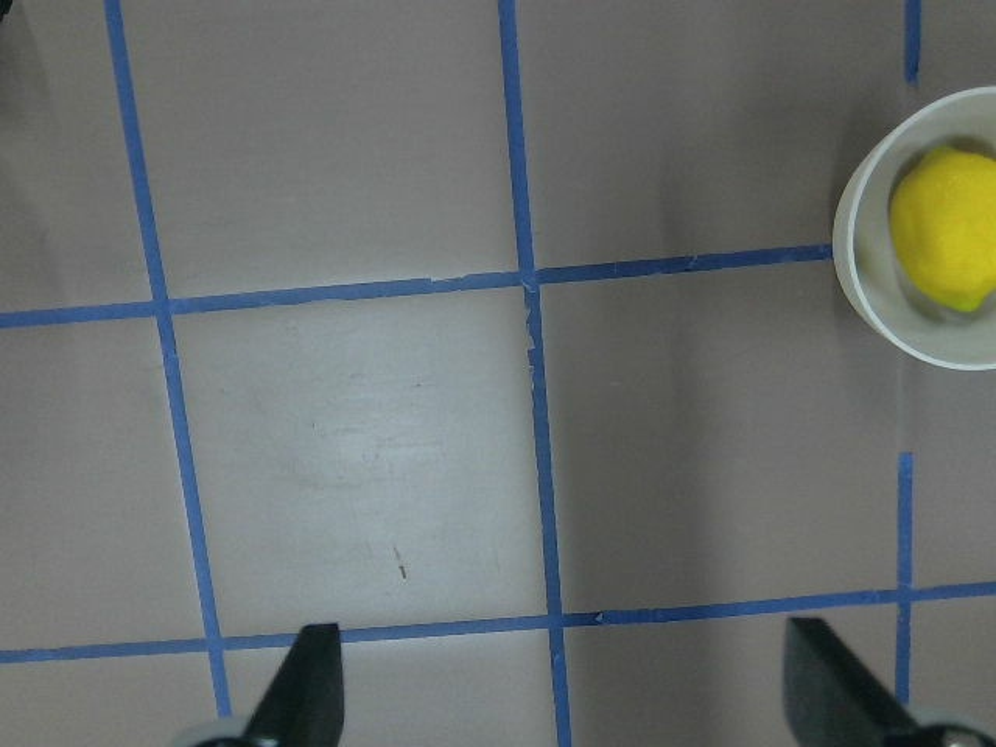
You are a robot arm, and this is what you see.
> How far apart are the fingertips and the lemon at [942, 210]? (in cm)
Approx. 36.7 centimetres.
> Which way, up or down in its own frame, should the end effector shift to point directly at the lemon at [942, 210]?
Up.
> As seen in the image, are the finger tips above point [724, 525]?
No.
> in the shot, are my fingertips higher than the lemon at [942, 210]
No.
